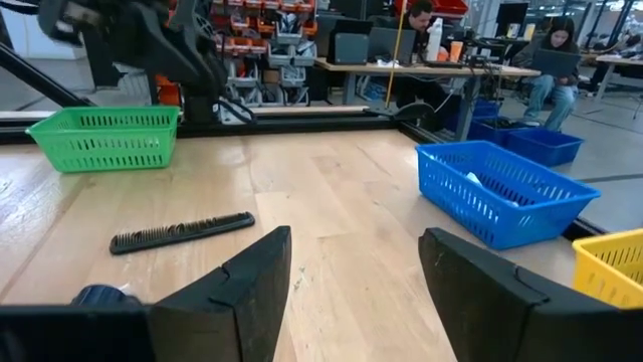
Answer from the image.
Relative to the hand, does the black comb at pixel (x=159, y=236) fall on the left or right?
Left.
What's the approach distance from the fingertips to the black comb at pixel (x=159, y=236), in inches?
6 in.
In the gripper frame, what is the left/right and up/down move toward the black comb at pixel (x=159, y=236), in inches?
6 in left / 4 in down.
